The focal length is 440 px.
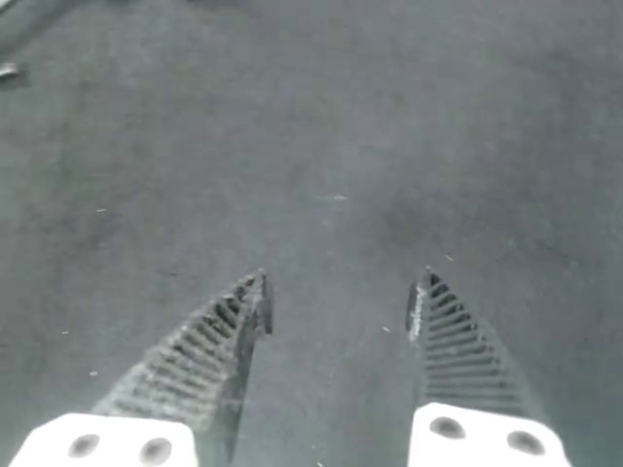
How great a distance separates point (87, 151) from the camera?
18.4 cm

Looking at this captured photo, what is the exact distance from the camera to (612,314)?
0.20 metres

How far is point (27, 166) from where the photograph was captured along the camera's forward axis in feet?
0.60

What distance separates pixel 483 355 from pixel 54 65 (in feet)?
0.62

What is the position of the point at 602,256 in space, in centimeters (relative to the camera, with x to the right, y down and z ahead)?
(13.2, 1.3, 19.8)

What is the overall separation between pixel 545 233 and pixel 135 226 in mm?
178

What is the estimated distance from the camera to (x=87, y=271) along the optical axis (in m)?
0.19

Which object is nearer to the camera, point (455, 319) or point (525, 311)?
point (455, 319)

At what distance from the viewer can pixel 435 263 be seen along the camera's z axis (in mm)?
195

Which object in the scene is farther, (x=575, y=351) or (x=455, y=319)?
(x=575, y=351)

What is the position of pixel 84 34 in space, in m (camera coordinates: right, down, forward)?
(-0.090, -0.079, 0.181)

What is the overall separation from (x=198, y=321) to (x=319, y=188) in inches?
3.96

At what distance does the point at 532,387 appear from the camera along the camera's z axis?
0.657ft

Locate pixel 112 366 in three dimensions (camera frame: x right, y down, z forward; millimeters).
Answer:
(-82, 59, 189)

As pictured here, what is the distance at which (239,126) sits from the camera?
18.6cm

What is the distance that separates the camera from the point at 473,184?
0.19 m

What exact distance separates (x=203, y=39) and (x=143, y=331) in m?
0.12

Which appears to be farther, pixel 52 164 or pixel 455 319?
pixel 52 164

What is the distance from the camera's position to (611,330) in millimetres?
200

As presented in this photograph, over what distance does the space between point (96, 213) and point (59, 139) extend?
34mm

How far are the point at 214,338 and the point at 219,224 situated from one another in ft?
0.31
